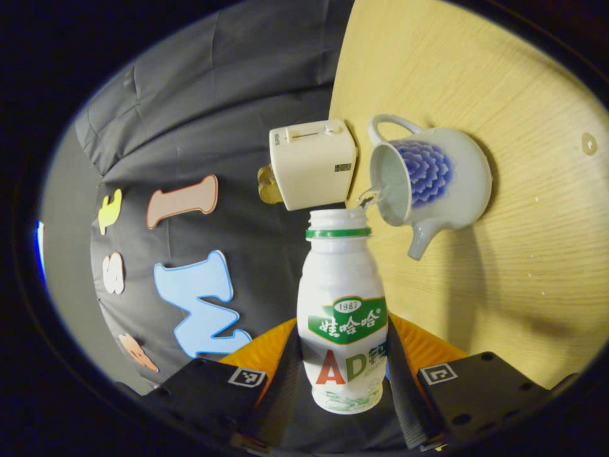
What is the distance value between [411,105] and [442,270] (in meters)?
0.197

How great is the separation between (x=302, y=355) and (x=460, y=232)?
16.3 cm

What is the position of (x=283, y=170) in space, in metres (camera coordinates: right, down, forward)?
(-0.041, -0.122, 0.363)

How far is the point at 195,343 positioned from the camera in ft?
1.651

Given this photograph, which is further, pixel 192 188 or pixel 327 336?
pixel 192 188

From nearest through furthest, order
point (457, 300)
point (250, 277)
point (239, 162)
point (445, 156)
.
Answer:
point (445, 156) → point (457, 300) → point (250, 277) → point (239, 162)

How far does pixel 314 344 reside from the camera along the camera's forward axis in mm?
96

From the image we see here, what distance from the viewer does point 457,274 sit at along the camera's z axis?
14.4cm

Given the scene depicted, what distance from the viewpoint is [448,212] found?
9.4cm

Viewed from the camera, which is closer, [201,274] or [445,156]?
[445,156]

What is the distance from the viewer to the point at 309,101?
48.9 centimetres

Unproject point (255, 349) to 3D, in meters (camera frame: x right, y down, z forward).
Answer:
(-0.030, 0.073, 0.090)

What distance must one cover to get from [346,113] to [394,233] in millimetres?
284

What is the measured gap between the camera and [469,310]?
123 millimetres

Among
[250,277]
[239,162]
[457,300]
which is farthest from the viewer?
[239,162]

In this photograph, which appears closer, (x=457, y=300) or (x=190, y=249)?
(x=457, y=300)

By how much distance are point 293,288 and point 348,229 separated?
18.94 inches

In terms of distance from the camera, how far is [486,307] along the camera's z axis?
0.331ft

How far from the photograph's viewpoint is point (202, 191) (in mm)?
650

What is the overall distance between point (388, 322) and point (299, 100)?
62.0cm

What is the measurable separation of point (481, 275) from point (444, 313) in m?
0.089

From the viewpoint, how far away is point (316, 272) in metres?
0.104

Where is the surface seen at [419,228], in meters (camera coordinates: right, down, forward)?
(0.068, 0.000, 0.106)
